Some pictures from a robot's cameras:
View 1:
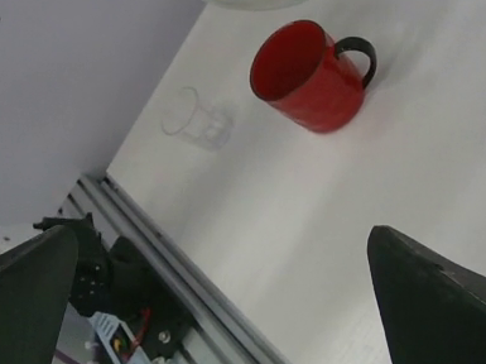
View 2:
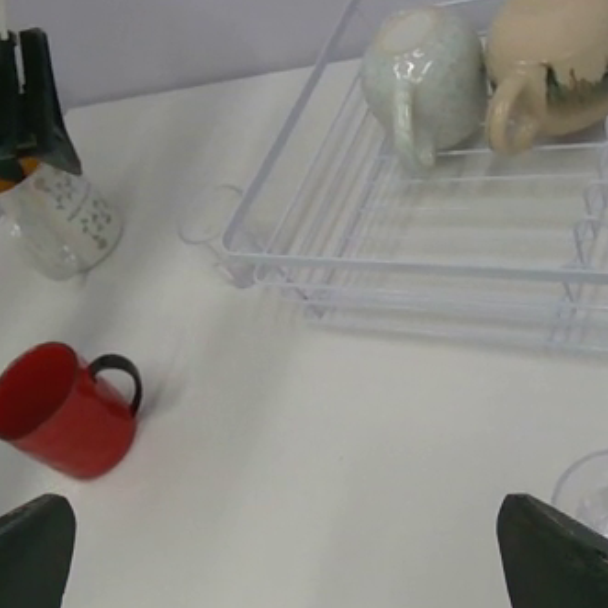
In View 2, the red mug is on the left.
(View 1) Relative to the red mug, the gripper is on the left.
